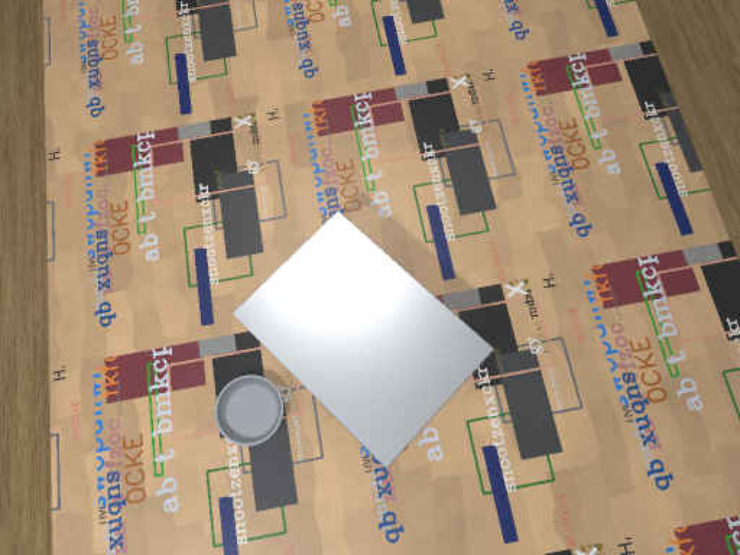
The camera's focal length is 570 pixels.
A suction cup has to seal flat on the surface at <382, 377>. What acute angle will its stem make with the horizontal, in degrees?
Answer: 90 degrees.
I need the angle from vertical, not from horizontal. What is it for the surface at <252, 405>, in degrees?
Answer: 90 degrees.
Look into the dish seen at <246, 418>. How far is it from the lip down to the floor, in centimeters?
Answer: 1.0 cm.
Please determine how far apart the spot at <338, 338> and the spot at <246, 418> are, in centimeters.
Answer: 11.7 cm.
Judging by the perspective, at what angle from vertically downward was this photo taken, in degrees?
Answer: 17 degrees.
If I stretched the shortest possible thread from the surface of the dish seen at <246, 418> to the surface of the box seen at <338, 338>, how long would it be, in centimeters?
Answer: 1.8 cm.
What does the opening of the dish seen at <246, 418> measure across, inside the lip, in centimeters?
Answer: 5.6 cm.
